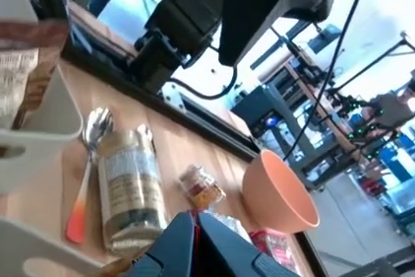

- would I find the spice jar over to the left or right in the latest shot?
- Left
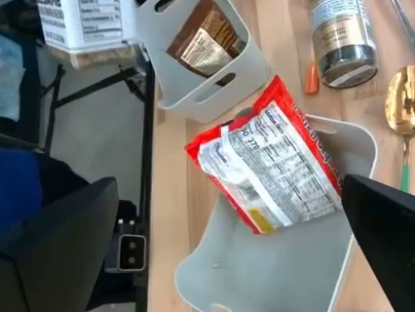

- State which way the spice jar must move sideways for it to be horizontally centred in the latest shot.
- Left
